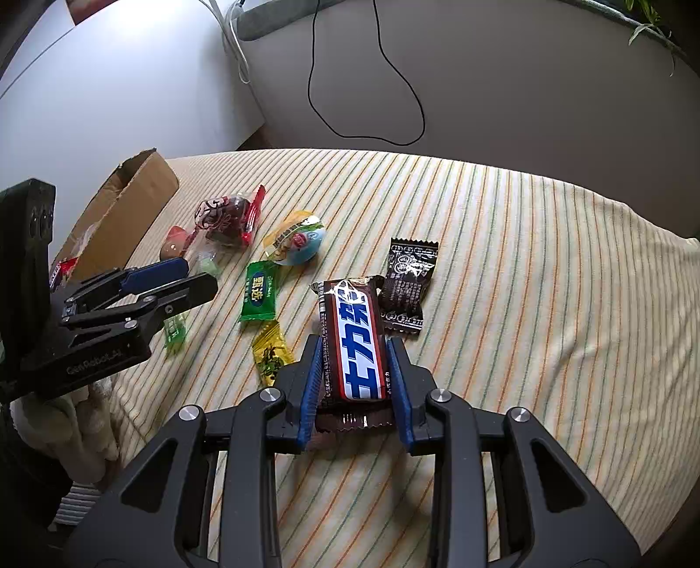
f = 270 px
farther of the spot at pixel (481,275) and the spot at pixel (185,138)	the spot at pixel (185,138)
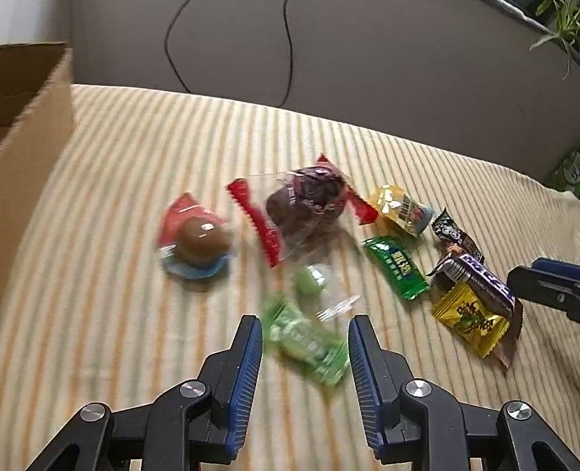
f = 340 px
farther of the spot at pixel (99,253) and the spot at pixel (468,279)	the spot at pixel (468,279)
